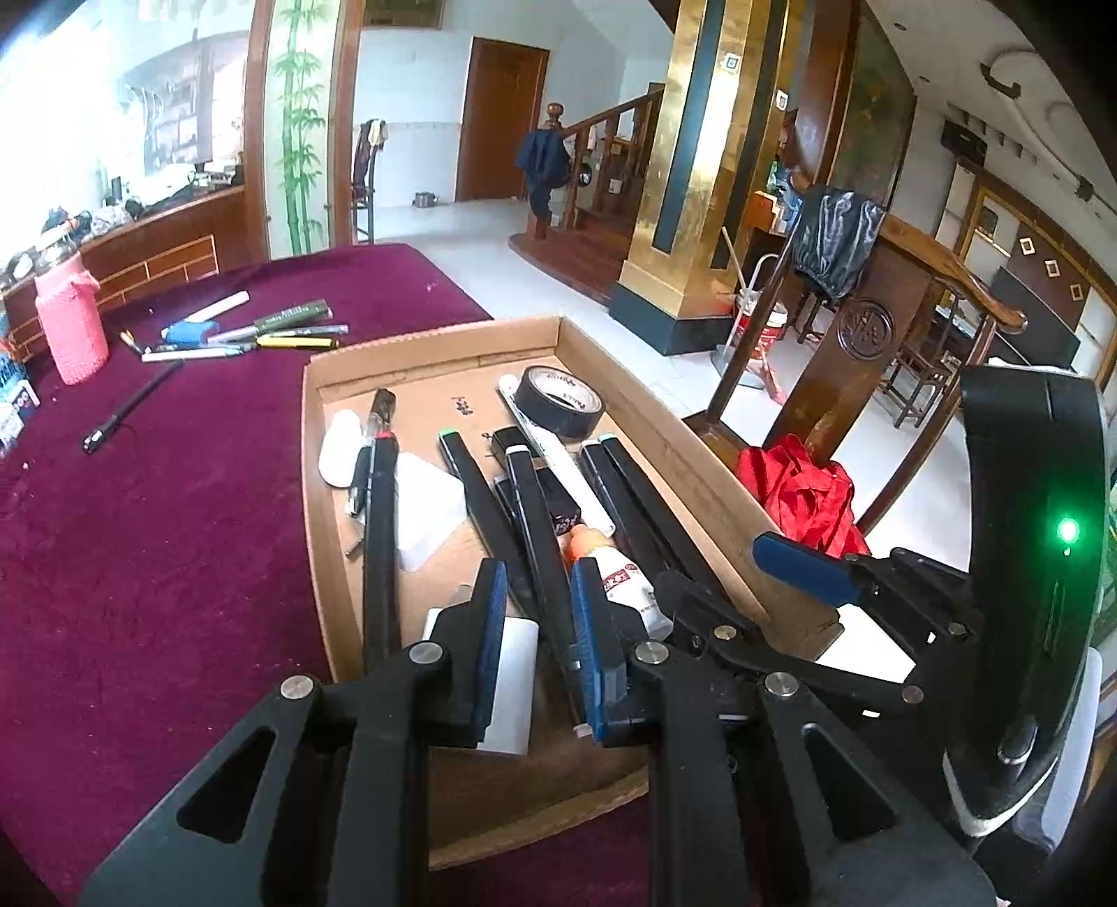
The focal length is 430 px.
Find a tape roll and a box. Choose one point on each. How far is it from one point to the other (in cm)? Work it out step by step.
Tape roll: at (537, 391), depth ≈ 25.8 cm
Box: at (490, 804), depth ≈ 12.9 cm
Offset in the image plane ≈ 17.8 cm
Depth offset = 25.8 - 12.9 = 12.9 cm
Distance = √(offset in the image plane² + depth offset²) = √(17.8² + 12.9²) = 22.0 cm
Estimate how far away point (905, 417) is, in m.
2.116
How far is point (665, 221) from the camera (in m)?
1.762
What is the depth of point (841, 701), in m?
0.074
